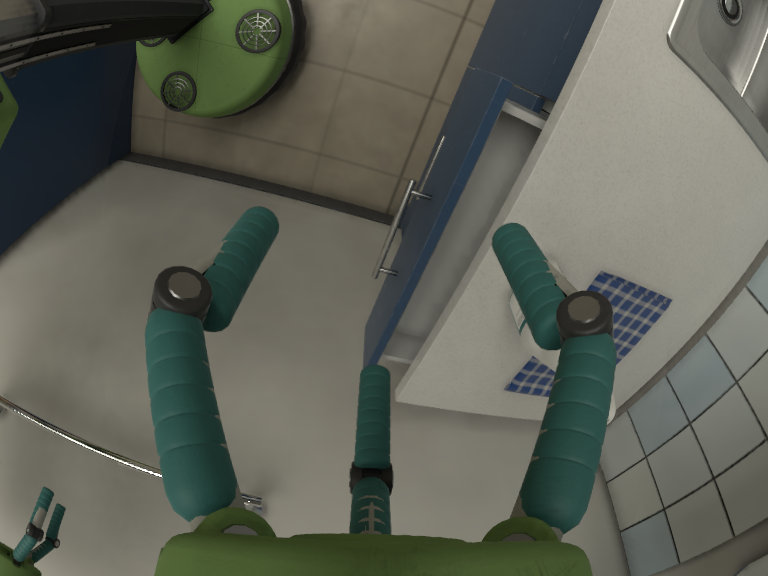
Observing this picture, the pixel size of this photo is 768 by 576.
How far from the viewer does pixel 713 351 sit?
573 millimetres

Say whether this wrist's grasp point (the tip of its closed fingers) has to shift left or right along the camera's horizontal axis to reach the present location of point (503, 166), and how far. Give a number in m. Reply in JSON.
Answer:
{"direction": "right", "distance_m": 0.201}

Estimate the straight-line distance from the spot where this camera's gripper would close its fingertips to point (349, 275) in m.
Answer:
0.973

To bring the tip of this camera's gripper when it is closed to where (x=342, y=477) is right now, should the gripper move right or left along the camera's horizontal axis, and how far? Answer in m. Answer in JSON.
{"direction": "left", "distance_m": 0.078}

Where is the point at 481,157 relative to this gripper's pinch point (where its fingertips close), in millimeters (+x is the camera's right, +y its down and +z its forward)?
(161, -217, 427)

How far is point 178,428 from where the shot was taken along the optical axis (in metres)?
0.053

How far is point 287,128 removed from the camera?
1.235m

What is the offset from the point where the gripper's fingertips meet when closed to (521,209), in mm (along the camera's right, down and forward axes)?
(187, -109, 331)

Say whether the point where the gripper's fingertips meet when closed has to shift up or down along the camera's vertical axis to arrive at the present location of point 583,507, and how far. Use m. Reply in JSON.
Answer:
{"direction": "down", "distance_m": 0.036}

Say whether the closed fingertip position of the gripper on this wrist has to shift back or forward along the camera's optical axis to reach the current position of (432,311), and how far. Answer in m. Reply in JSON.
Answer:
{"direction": "forward", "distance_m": 0.641}

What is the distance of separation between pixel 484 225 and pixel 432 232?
16.3cm

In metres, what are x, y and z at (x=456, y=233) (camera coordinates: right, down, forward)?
(0.132, -0.099, 0.650)

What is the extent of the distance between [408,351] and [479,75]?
1.817ft

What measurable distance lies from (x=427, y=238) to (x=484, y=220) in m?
0.161

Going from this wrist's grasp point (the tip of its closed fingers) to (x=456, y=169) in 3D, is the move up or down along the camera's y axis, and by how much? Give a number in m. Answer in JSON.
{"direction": "up", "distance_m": 0.166}

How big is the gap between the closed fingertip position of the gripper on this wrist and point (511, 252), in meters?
0.049

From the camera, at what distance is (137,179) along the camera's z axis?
3.664ft

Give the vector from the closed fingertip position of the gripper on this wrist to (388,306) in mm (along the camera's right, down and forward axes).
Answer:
(9, 31, 536)

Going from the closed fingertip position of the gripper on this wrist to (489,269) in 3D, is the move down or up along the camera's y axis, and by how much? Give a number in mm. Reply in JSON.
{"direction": "up", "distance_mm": 30}

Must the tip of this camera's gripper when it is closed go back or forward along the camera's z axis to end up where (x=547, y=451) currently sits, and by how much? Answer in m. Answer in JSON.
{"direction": "back", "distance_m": 0.072}
